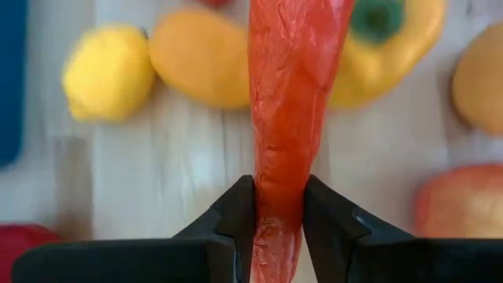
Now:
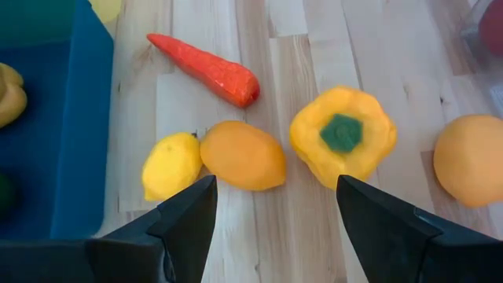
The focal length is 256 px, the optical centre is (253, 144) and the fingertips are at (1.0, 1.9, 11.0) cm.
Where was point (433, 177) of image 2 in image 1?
[449, 104]
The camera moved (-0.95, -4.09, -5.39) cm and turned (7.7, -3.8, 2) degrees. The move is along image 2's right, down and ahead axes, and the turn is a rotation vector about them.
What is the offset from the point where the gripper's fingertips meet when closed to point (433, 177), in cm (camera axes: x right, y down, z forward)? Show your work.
In image 1: (449, 104)
Lens distortion: small
Without the rotation = (449, 104) rotated by (-7.7, 3.8, -2) degrees = (473, 130)
Shift in y = 130 − 177 = -47 px
Pixels from centre = 130 − 144 = -14 px
Depth = (focal length × move down − pixels from centre × move ahead) ÷ shift = (256 × (-4.09) − (-14) × (-5.39)) ÷ (-47) = (-1047.04 − 75.46) ÷ (-47) = -1122.5 ÷ (-47) = 23.9 cm
Right of the camera ≈ 17.0 cm
Down from the camera ≈ 3.1 cm
Offset = (right, down, depth) − fingertips = (17.0, 3.1, 23.9) − (1.0, 1.9, 11.0) = (16.0, 1.2, 12.9) cm
Between the fingers? no
